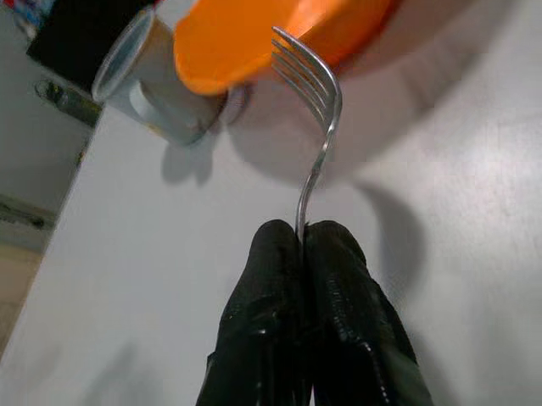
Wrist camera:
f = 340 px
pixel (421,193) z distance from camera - 13.9 cm
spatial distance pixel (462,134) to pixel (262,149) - 11.7 cm
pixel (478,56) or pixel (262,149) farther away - Pixel (262,149)
